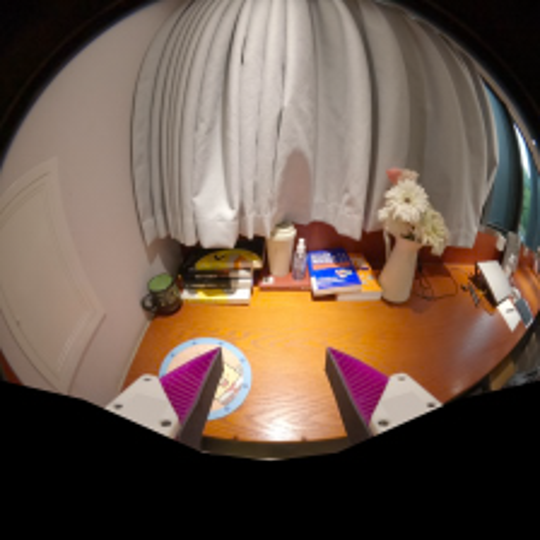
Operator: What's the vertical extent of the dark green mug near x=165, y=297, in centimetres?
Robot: 9.9
